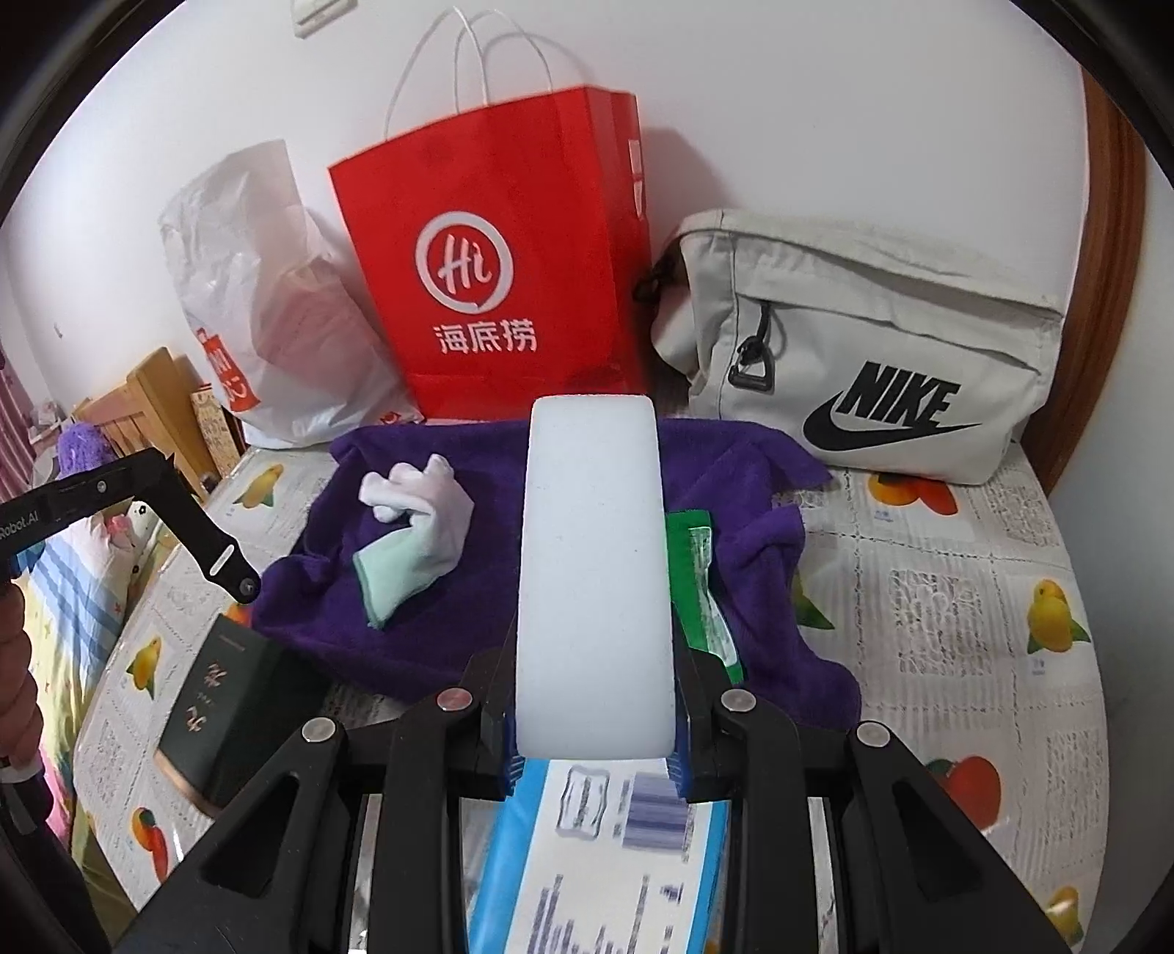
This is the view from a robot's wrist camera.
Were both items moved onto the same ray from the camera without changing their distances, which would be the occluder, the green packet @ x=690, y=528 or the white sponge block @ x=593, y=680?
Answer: The white sponge block.
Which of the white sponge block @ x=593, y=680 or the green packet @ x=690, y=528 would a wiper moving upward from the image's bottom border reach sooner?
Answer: The white sponge block.
